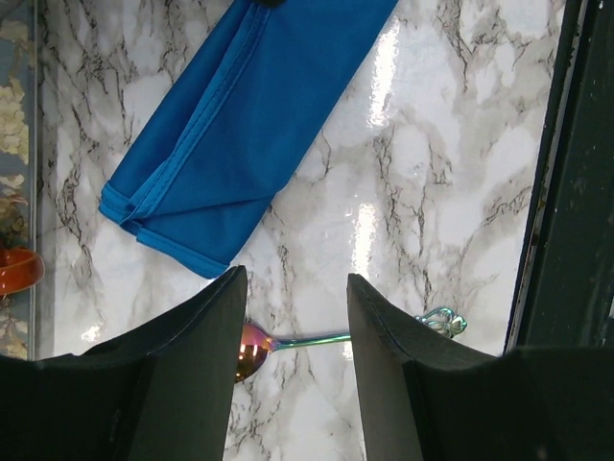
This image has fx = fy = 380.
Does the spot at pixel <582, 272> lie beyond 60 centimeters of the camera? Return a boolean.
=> false
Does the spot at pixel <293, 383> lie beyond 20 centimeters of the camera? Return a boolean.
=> true
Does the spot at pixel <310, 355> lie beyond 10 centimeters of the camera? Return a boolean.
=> true
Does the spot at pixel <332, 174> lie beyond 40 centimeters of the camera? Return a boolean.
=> false
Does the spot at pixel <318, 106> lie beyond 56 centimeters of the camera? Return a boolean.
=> false
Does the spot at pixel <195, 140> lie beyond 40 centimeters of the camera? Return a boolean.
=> false
